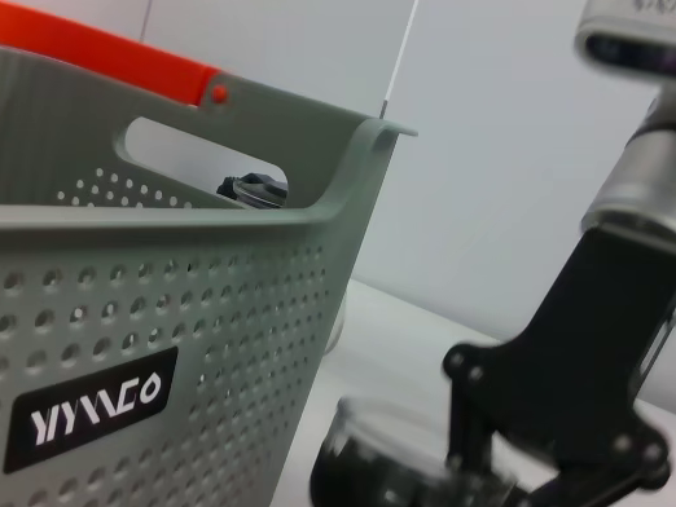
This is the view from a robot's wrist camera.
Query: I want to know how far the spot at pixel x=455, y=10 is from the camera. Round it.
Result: 85 centimetres
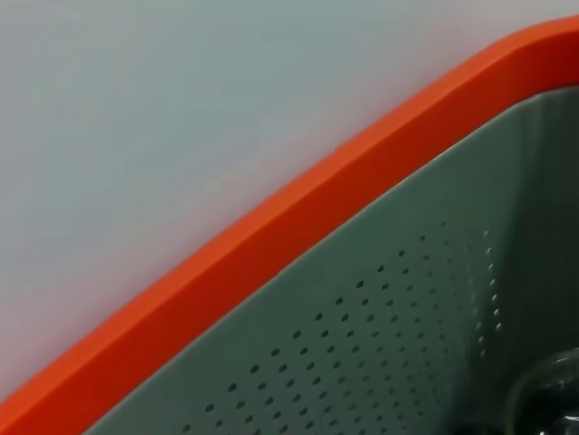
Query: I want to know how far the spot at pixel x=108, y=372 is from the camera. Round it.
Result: 21 centimetres
